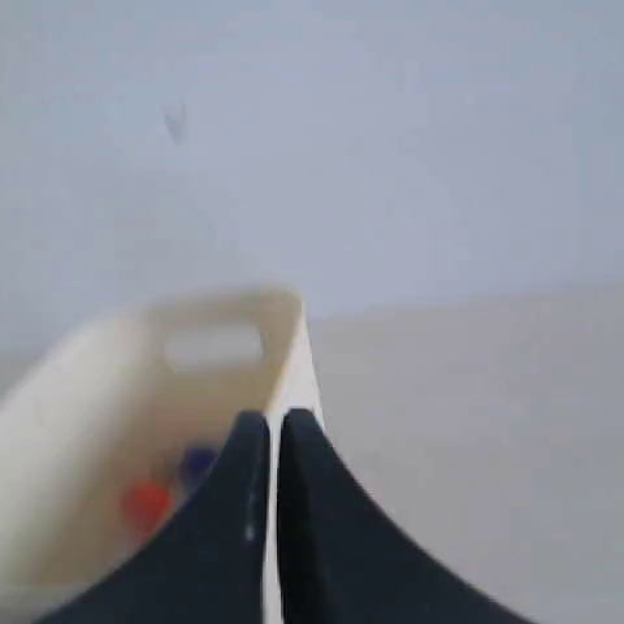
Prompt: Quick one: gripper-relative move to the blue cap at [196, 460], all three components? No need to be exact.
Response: My fingers reach the blue cap at [196, 460] once I move 6 cm to the left, 23 cm down and 33 cm forward.

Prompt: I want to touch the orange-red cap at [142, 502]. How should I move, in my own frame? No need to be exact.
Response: My fingers reach the orange-red cap at [142, 502] once I move 10 cm to the left, 25 cm down and 29 cm forward.

